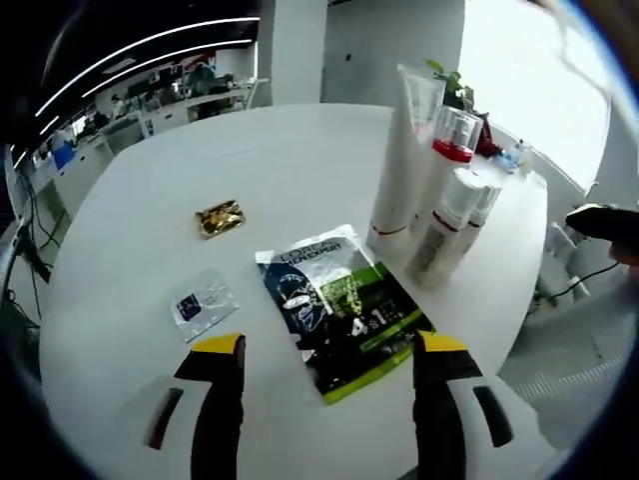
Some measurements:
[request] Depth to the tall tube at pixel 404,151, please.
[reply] 14.7 cm
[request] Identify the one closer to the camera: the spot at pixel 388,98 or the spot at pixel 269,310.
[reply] the spot at pixel 269,310
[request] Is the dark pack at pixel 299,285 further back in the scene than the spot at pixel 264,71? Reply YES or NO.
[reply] NO
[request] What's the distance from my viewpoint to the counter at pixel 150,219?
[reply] 25.0 cm
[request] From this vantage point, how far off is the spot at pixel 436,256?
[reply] 16.8 cm
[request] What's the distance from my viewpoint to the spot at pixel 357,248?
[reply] 23.0 cm
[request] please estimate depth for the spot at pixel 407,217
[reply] 20.2 cm
